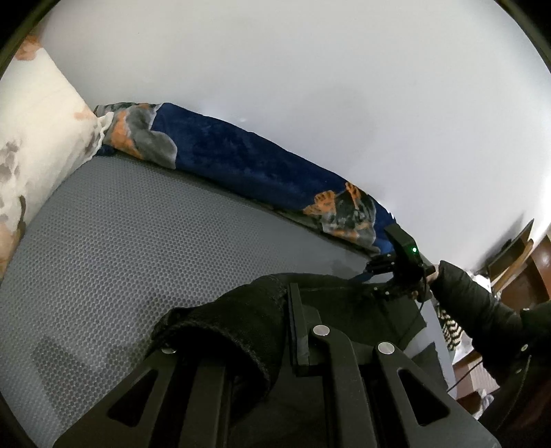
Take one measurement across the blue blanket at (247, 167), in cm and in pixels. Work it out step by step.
True size ≈ 11.1 cm
Edge pixels: (237, 195), (259, 135)
Apparent size = √((259 − 237)² + (195 − 135)²) = 64 px
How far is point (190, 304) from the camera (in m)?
0.211
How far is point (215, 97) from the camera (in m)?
0.327
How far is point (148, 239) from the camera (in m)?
0.224
